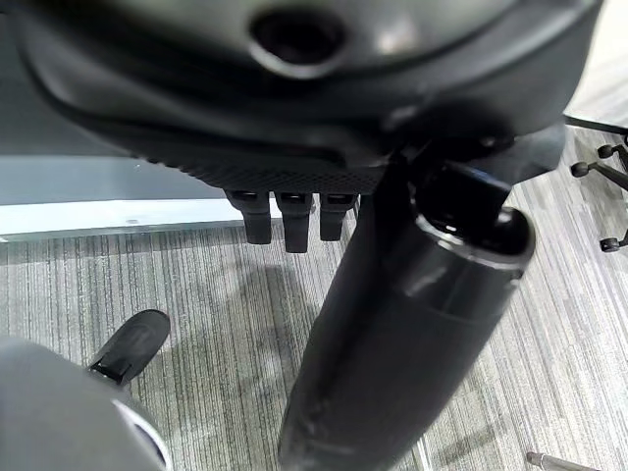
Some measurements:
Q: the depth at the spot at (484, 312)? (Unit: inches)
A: 2.3
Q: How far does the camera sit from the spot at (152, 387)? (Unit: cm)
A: 51.9
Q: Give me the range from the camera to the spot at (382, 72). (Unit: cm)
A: 4.5
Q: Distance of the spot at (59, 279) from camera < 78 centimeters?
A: yes
